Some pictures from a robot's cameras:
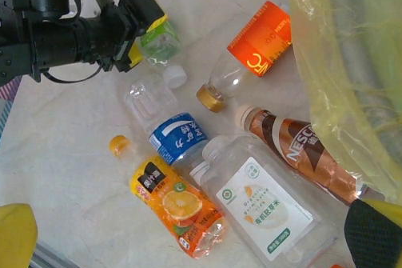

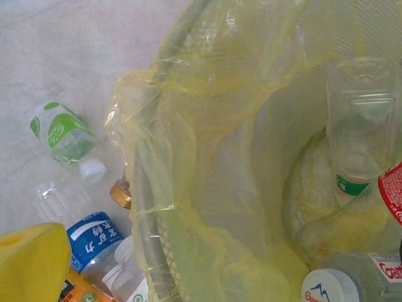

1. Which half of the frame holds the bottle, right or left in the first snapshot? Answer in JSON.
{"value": "right"}
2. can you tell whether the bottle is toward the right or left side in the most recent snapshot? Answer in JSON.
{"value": "left"}
